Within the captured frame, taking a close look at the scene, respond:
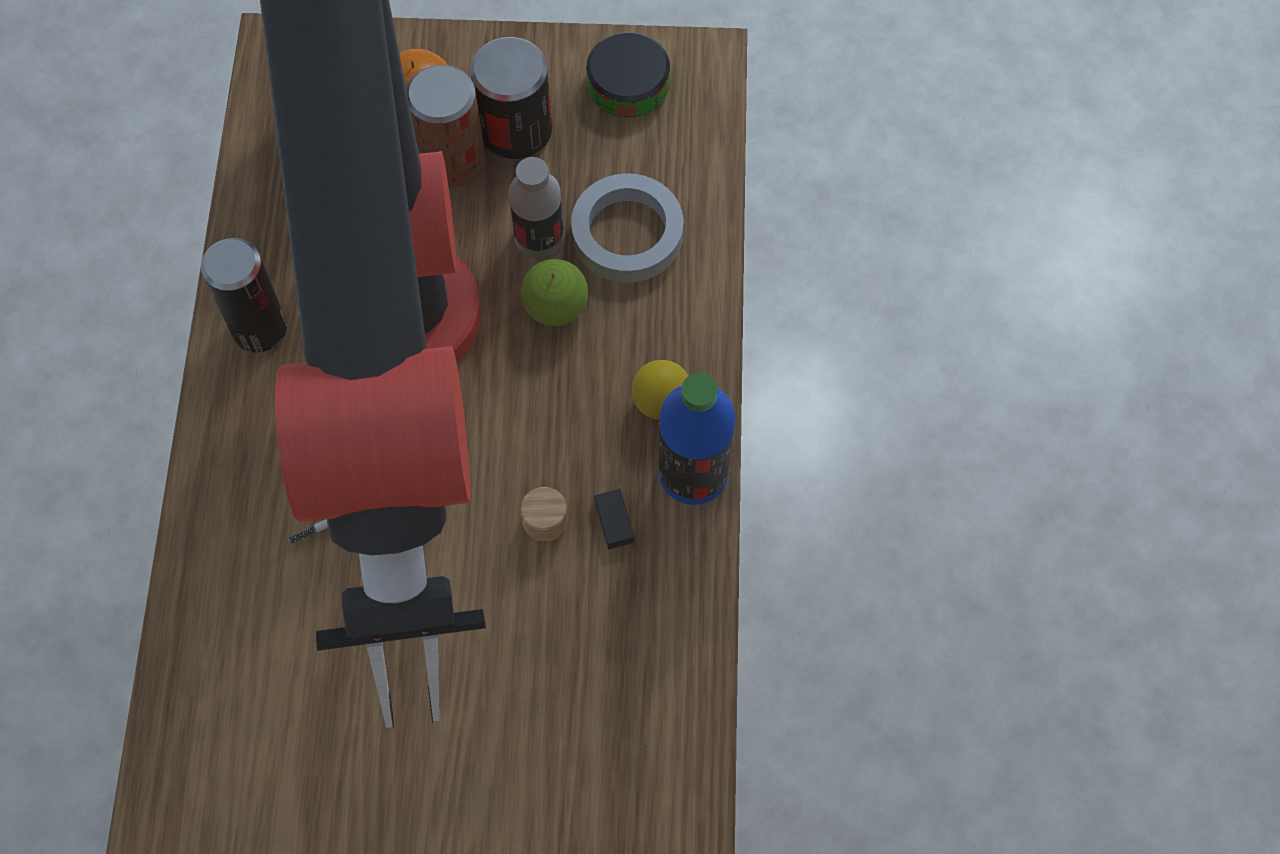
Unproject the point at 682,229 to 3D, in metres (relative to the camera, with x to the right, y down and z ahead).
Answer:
(0.041, -0.192, 1.662)

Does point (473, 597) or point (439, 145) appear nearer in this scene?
point (473, 597)

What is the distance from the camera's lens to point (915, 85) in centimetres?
262.0

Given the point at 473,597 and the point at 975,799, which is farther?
the point at 975,799

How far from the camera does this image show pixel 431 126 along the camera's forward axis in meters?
1.606

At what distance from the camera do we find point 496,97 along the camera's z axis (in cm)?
162.4

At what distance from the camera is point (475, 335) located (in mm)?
1632

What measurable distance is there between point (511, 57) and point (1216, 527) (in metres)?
1.242

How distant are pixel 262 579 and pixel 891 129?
1.399 m

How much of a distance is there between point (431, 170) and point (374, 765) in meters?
0.512

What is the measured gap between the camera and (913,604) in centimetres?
228.4

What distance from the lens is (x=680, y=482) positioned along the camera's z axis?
1.529 m

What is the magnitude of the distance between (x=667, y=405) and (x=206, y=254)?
43.7 centimetres

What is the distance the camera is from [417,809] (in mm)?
1460

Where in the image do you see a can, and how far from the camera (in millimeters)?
[628, 74], 1722 millimeters

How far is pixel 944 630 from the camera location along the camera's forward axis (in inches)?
89.36

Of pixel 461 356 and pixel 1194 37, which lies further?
pixel 1194 37

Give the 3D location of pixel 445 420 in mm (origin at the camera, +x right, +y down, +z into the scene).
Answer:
(-124, -4, 1092)
